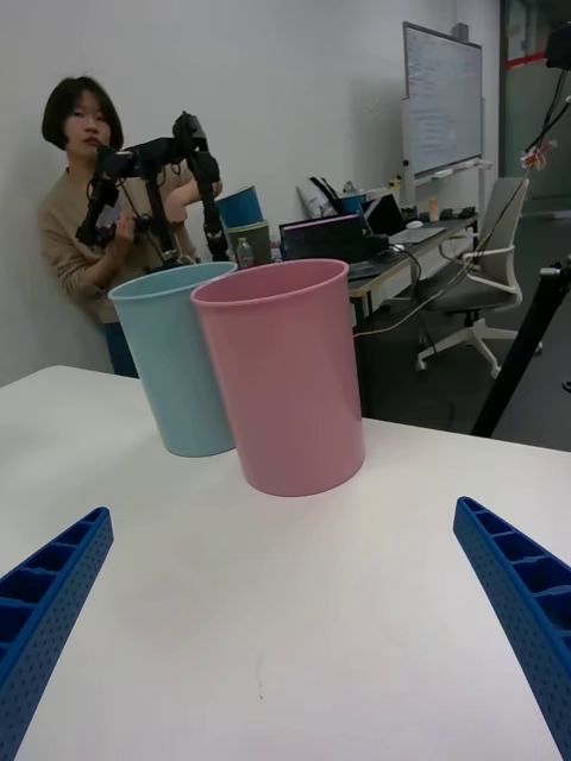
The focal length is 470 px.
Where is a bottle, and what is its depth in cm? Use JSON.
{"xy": [243, 246], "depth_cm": 158.1}
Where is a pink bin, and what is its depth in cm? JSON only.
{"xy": [284, 358], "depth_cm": 43.0}
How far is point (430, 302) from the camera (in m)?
2.213
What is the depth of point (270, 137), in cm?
228.3
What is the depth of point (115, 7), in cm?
164.0
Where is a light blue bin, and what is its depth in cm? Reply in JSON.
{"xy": [167, 345], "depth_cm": 53.6}
